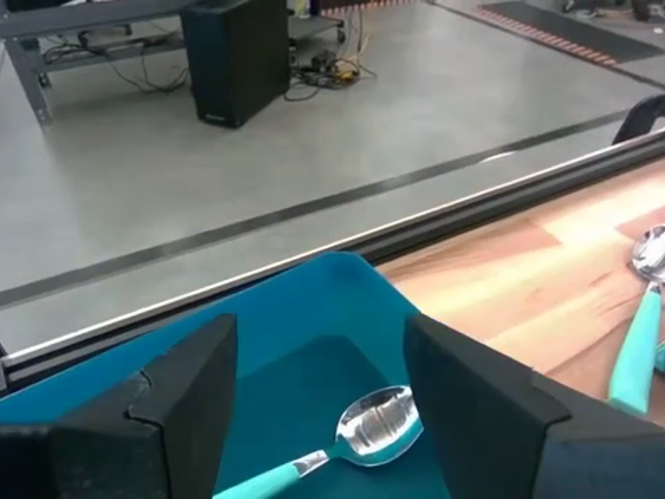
Operator: Is the teal-handled spoon @ (380, 424) sitting left or right of the fingertips?
Robot: Right.
Operator: What distance is the teal handle @ (632, 372) from the robot's fingertips? Give it in millimeters.
Robot: 270mm.
Operator: What's the sideways correction so the jaws line up with the blue-handled utensil @ (662, 247)? Give it in millimeters.
Robot: Right by 288mm.
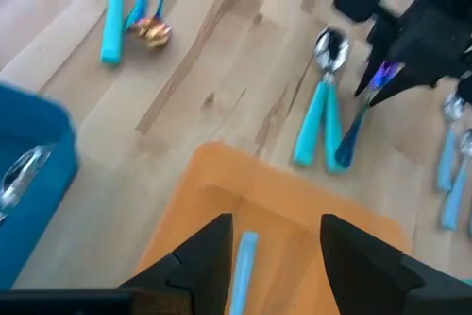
Operator: Is the blue-handled utensil @ (245, 253) sitting left or right of the fingertips?
Robot: Left.
Operator: What distance is the silver spoon @ (470, 143) from the robot's fingertips? Give it in millimeters.
Robot: 403mm.
